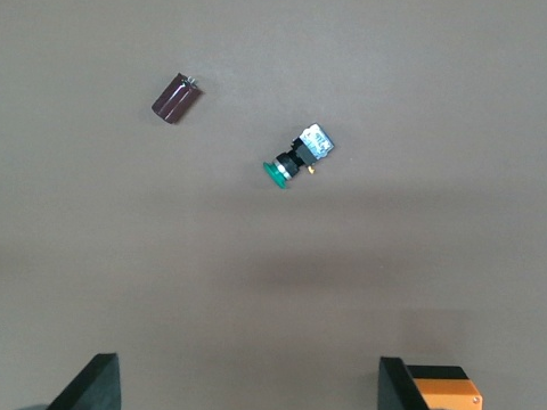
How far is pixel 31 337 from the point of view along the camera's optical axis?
0.581m

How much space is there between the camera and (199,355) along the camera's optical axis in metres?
0.568

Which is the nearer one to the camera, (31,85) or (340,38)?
(340,38)

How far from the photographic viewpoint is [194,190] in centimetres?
53.1

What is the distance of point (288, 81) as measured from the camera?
501mm

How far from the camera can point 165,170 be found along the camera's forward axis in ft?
1.735

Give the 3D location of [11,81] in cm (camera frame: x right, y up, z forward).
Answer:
(-30.9, 14.6, 52.4)

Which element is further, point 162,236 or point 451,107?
point 162,236

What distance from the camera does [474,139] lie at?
497 mm

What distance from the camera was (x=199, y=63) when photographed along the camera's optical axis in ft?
1.655

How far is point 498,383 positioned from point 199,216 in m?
0.428

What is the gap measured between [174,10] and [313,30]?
0.518ft

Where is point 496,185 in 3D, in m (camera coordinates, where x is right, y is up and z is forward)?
(0.258, 0.023, 0.504)

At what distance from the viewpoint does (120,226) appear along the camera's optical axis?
545 millimetres

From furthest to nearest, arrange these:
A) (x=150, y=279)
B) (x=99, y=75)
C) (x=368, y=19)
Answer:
(x=150, y=279)
(x=99, y=75)
(x=368, y=19)

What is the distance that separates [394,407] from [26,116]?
54.7 centimetres

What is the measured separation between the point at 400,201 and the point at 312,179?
10.6cm

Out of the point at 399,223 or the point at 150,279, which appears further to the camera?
the point at 150,279

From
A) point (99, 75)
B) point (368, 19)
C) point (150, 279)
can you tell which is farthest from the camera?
point (150, 279)

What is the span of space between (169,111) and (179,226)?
0.138 meters

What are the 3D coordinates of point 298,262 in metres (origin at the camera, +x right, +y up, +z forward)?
(0.030, -0.070, 0.537)

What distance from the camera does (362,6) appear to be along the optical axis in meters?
0.481

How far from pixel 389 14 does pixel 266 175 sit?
22.6 centimetres
